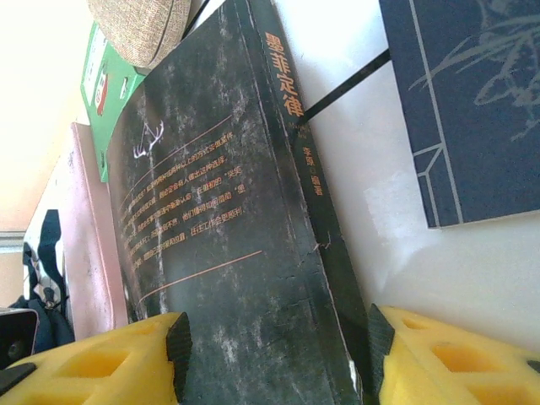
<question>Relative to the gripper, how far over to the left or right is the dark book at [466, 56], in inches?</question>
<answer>Approximately 1.7 inches right.</answer>
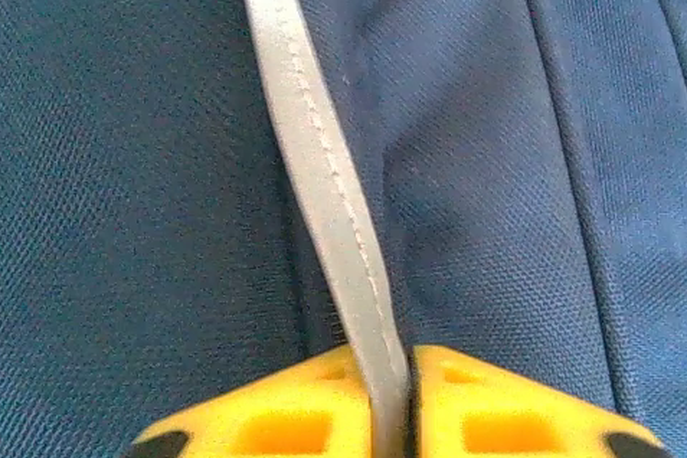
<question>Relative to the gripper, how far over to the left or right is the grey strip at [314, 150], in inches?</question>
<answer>Approximately 0.5 inches left.</answer>
